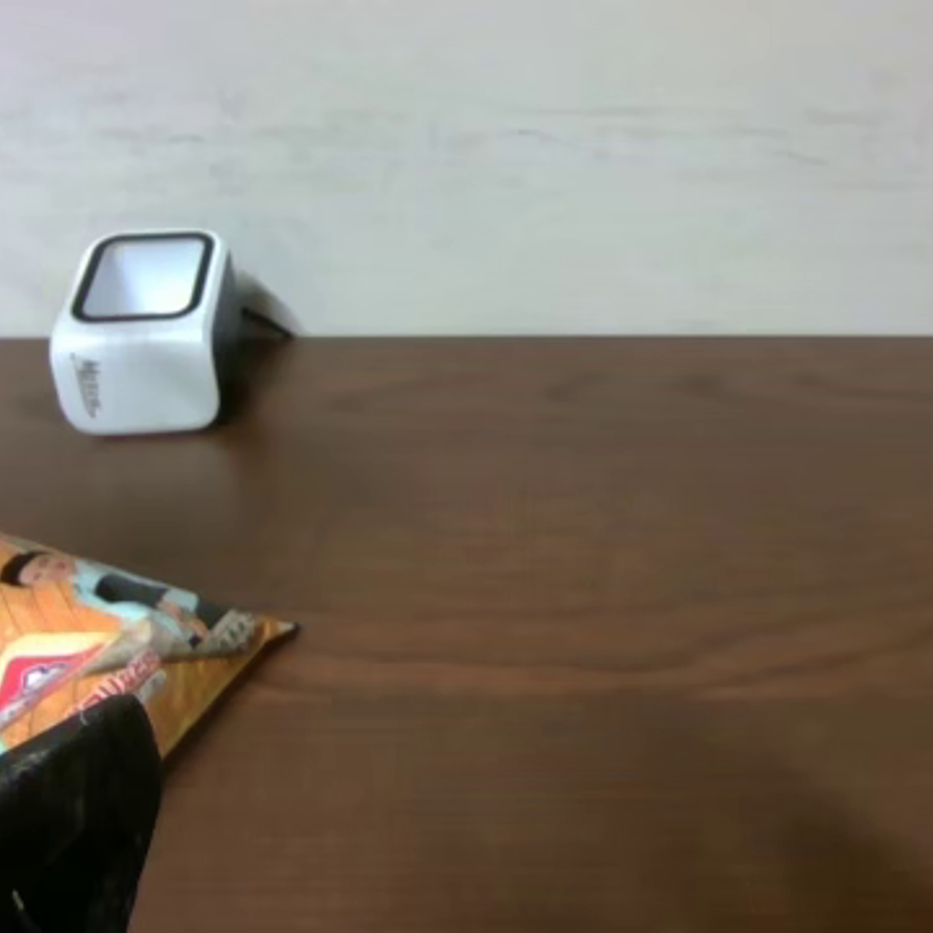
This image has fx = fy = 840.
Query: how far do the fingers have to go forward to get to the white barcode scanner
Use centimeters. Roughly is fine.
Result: 37 centimeters.
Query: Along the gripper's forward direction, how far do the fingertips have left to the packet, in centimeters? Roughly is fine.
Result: 16 centimeters.
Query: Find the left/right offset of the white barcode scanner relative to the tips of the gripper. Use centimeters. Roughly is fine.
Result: 24 centimeters to the left.
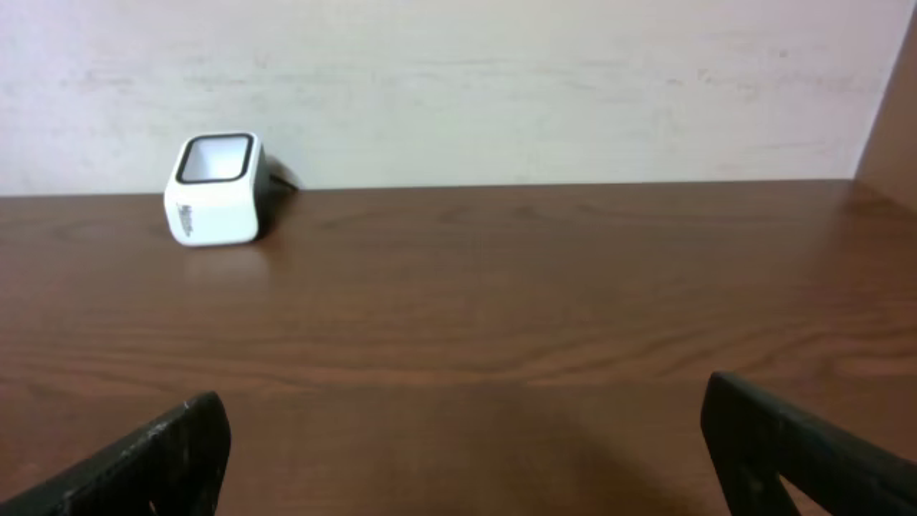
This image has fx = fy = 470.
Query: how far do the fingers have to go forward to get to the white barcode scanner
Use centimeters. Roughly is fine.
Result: 38 centimeters.
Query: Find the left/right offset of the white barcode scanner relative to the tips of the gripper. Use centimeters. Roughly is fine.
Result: 24 centimeters to the left.
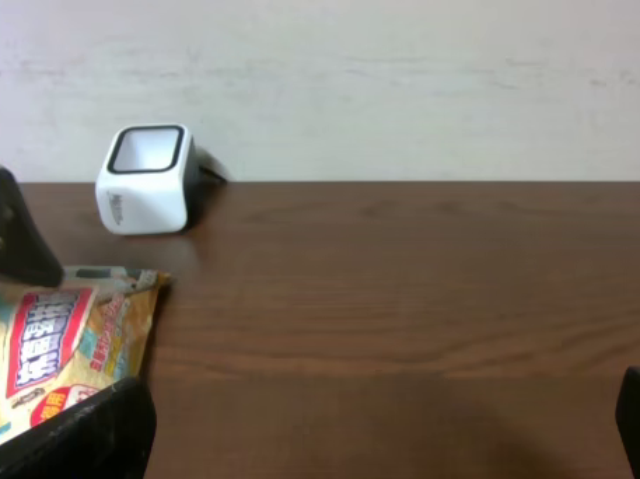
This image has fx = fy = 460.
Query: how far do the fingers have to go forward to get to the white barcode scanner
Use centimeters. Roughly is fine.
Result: 37 centimeters.
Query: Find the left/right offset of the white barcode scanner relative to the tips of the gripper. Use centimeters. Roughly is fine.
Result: 24 centimeters to the left.
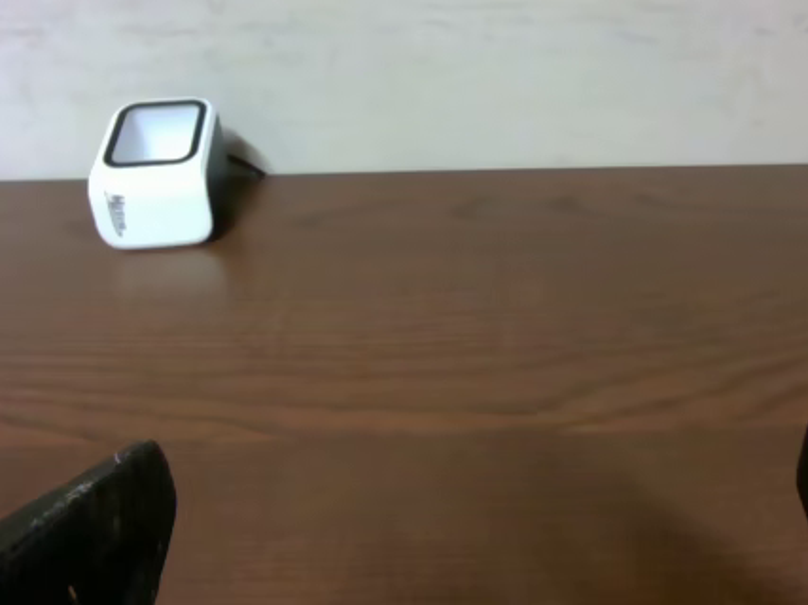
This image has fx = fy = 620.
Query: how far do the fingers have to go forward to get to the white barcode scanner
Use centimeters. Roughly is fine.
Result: 38 centimeters.
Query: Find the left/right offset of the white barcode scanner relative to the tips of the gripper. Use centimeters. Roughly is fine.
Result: 24 centimeters to the left.
